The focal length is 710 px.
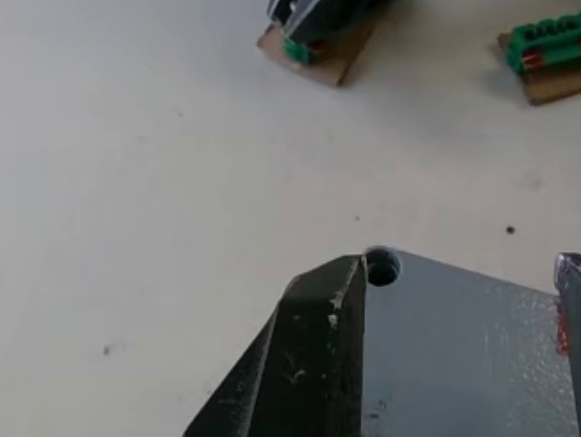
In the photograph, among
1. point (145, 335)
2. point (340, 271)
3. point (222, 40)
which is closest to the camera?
point (340, 271)

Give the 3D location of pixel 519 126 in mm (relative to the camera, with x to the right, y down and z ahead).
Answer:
(72, -29, 214)

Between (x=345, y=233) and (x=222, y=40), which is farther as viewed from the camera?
(x=222, y=40)

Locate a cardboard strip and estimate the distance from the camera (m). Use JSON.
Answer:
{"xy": [319, 52], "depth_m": 0.228}

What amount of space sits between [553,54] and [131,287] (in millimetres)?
143

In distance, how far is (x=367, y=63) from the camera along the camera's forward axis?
23.1 cm

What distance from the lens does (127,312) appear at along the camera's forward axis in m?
0.20

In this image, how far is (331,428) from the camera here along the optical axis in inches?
2.52

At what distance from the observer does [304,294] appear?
79 millimetres

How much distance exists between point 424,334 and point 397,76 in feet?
0.41

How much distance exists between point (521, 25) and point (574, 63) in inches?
0.89

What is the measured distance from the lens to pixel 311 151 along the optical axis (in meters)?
0.22

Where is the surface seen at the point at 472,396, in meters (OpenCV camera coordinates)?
(0.030, 0.030, 0.114)

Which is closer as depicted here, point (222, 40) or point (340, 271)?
point (340, 271)

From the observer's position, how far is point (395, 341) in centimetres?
12.1

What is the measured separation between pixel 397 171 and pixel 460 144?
0.02m

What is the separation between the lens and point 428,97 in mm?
222

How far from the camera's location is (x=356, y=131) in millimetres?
218
